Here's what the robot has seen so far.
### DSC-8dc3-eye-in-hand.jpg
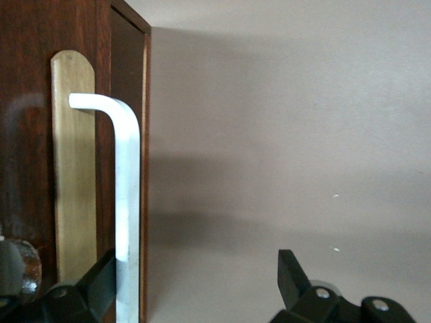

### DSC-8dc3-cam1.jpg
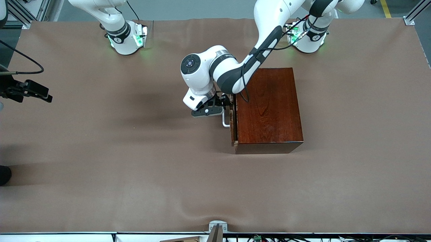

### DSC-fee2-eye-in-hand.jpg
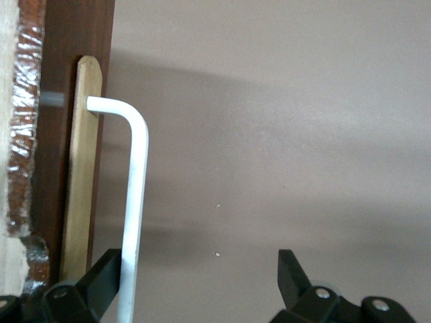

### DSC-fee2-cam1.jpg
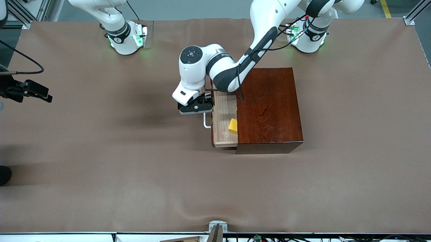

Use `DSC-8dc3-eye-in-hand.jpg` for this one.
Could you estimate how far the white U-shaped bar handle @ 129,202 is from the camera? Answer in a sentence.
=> The camera sees the white U-shaped bar handle @ 129,202 at a depth of 0.126 m.
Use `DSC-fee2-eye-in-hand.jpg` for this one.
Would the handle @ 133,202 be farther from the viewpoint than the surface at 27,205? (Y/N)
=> Y
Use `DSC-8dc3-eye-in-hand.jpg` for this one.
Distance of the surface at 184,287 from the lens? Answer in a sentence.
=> Relative to the camera, the surface at 184,287 sits at a depth of 0.300 m.
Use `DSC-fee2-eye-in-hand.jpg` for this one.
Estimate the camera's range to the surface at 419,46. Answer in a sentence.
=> The distance between the lens and the surface at 419,46 is 0.301 m.
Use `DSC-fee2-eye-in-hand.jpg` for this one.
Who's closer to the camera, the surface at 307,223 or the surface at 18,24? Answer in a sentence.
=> Between the surface at 18,24 and the surface at 307,223, the nearer to the camera turns out to be the surface at 18,24.
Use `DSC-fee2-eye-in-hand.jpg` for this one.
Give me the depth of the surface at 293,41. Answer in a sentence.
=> The distance between the camera and the surface at 293,41 comes out to 0.291 m.
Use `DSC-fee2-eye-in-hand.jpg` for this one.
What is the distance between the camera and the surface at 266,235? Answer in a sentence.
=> In camera coordinates, the surface at 266,235 has a depth of 0.295 m.
